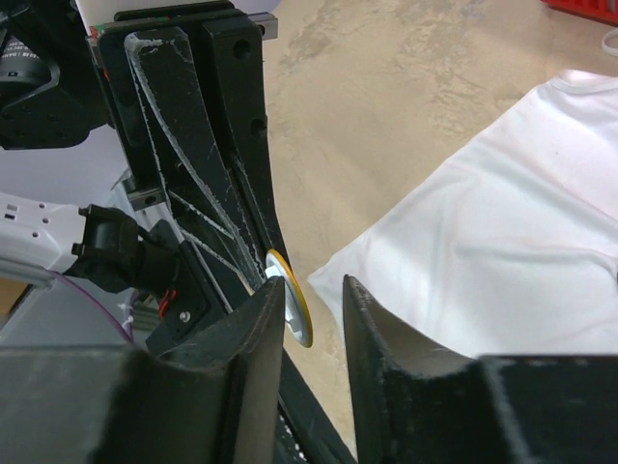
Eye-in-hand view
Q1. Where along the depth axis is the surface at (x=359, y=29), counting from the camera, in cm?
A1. around 52.1 cm

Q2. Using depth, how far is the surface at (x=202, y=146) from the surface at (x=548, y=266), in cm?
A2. around 28.4 cm

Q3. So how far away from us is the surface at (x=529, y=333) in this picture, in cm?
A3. around 29.7 cm

